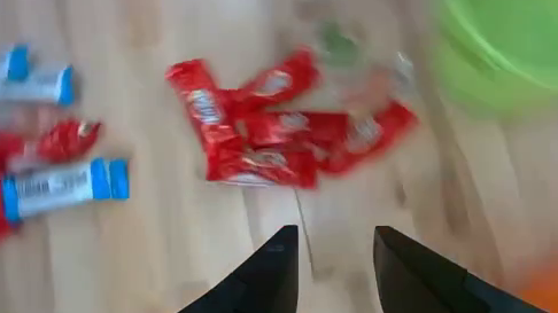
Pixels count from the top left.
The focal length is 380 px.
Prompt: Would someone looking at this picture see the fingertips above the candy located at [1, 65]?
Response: No

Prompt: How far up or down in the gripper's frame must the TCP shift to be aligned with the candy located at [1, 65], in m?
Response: 0.038 m up

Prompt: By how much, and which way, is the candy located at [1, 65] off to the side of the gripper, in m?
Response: 0.282 m left

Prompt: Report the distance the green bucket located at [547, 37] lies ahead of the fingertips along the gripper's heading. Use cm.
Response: 22.1 cm

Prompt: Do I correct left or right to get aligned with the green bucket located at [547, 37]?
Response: Right

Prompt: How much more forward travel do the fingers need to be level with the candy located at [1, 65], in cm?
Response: 24.6 cm

